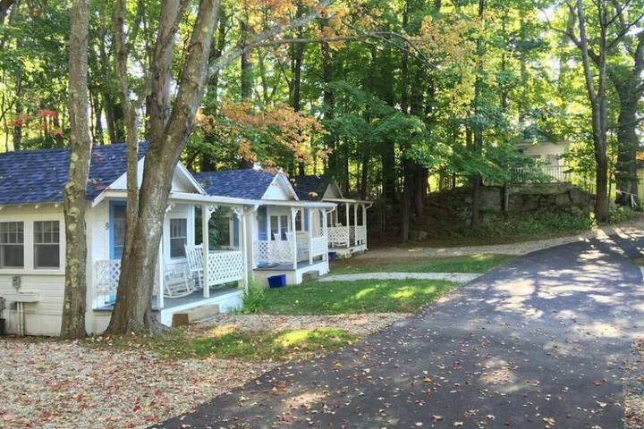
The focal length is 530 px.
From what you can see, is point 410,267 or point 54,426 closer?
point 54,426

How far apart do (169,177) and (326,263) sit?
11835mm

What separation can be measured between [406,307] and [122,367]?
5899mm

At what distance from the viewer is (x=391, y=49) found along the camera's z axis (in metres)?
26.4

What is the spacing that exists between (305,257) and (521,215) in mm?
13545

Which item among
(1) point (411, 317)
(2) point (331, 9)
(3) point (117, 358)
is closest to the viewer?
(3) point (117, 358)

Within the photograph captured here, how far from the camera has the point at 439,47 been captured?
35.4 feet

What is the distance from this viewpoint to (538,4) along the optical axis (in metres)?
26.8

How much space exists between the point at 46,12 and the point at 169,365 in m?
14.9

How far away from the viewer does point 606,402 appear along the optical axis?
16.9 ft

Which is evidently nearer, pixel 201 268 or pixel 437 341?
pixel 437 341

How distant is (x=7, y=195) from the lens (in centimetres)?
1133

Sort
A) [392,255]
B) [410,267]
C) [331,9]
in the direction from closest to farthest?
[331,9], [410,267], [392,255]

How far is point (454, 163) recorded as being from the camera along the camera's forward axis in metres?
23.0

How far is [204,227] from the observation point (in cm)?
1235

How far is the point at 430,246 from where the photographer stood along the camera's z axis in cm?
2542

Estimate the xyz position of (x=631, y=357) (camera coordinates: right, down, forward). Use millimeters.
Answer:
(3985, 1840, 6797)

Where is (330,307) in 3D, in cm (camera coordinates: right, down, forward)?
(19, 205, 1155)

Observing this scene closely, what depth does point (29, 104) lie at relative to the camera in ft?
59.9

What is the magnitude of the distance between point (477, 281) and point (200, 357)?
342 inches

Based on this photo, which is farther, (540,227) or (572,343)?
(540,227)

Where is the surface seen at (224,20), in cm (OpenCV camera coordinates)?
(-409, -813, 2203)

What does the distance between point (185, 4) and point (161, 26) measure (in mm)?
883
